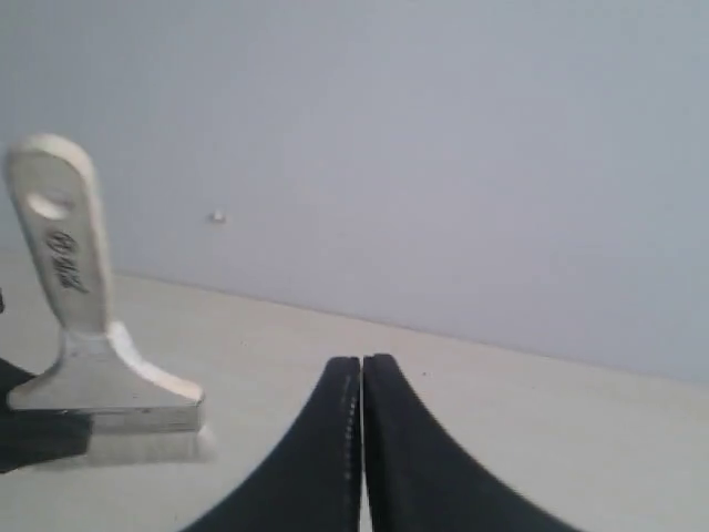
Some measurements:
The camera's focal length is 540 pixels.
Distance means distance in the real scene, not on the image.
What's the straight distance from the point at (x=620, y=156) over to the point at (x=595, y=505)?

My estimate is 31.1 cm.

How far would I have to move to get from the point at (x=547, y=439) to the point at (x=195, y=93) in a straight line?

Estimated: 50.5 cm.

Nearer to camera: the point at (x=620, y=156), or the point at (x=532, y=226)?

The point at (x=620, y=156), it seems.

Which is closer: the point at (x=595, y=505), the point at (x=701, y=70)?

The point at (x=701, y=70) is the nearer one.

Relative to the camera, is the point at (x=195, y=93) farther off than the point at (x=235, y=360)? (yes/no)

No

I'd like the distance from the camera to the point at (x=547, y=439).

55.3 cm.

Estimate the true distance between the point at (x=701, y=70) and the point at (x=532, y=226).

Somewhere around 19.1 cm.

